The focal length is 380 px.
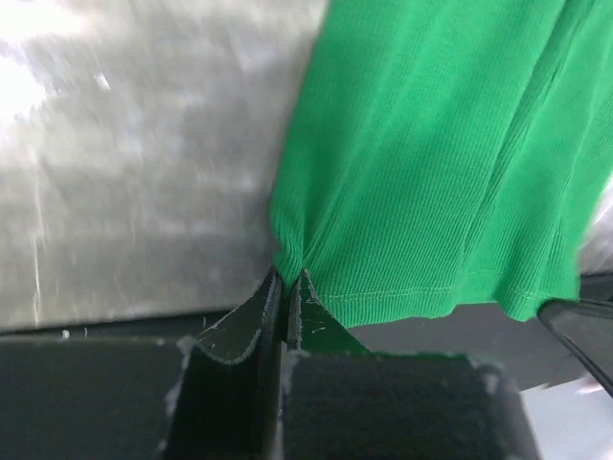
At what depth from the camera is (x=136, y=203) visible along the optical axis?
117 mm

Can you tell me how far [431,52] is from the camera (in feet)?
0.436

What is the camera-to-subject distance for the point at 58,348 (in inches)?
1.33

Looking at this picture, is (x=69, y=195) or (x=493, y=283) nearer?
(x=69, y=195)

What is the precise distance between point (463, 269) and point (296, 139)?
10.7 cm

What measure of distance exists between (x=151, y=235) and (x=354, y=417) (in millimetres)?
110

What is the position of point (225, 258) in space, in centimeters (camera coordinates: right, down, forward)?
(-3.0, 1.0, 14.1)

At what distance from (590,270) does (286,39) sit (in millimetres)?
280

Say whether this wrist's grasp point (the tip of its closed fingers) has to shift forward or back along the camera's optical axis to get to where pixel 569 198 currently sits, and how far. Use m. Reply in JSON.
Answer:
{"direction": "forward", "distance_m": 0.048}

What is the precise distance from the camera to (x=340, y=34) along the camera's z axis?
116 millimetres

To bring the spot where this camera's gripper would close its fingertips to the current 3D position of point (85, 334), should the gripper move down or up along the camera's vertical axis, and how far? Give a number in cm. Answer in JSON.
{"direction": "down", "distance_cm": 1.9}

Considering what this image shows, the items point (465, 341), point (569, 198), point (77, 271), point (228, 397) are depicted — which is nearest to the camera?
point (228, 397)

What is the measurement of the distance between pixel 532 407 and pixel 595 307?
220 millimetres

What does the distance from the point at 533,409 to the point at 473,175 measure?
12.70 inches

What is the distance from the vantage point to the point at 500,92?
0.494 ft

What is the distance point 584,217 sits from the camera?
208 mm

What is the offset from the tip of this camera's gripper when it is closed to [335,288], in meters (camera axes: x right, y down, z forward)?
(0.018, 0.005, 0.004)

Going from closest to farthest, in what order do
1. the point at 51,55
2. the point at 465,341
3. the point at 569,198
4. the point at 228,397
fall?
the point at 228,397
the point at 51,55
the point at 569,198
the point at 465,341

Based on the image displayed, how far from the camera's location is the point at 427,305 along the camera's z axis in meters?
0.176

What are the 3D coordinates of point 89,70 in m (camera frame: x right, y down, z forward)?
(-0.056, -0.042, 0.096)

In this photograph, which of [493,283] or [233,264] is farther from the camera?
[493,283]

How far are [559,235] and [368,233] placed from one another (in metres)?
0.117

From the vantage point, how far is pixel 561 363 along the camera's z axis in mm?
332

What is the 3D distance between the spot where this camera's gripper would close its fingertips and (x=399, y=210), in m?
0.052

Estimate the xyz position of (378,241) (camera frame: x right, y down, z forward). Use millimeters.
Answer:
(30, 3, 154)

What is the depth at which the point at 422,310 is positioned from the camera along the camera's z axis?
176 millimetres
